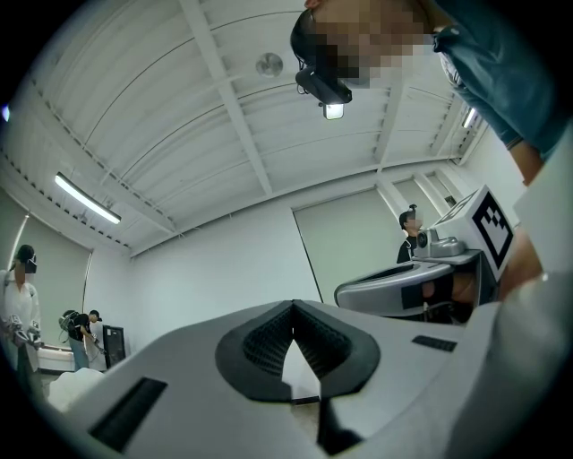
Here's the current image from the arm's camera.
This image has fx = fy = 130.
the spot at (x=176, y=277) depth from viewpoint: 176.9 centimeters
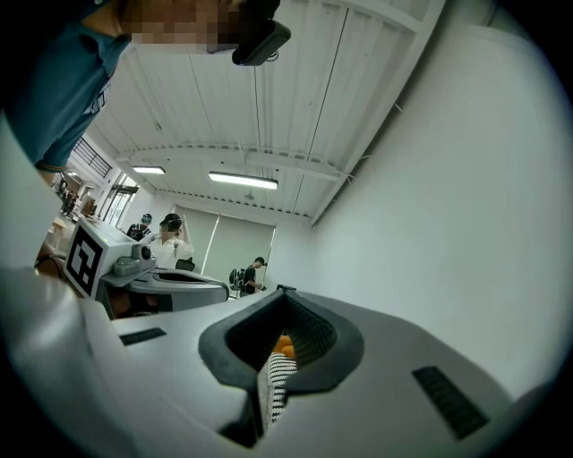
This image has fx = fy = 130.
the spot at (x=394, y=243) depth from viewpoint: 86.5 centimeters
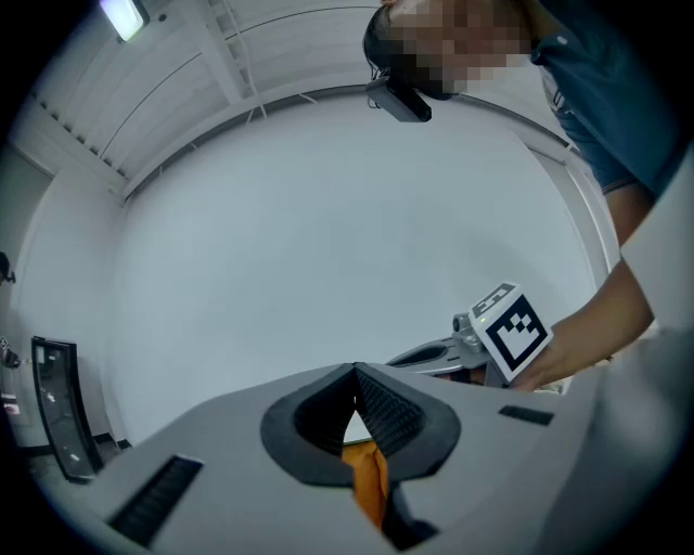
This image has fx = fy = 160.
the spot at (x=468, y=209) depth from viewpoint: 53.9 centimeters
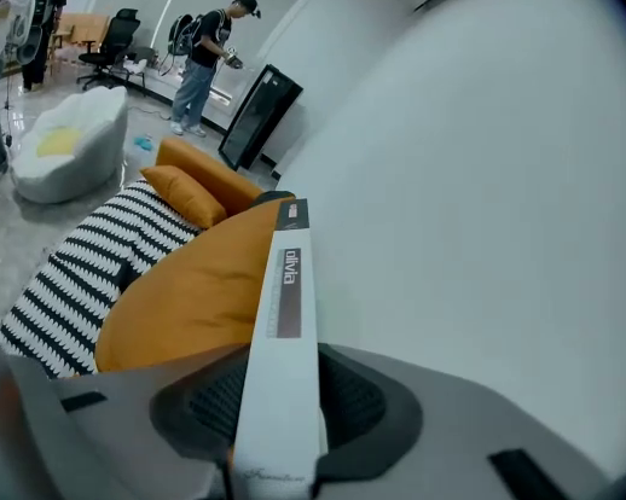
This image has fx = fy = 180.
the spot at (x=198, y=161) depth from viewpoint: 67.0 centimeters
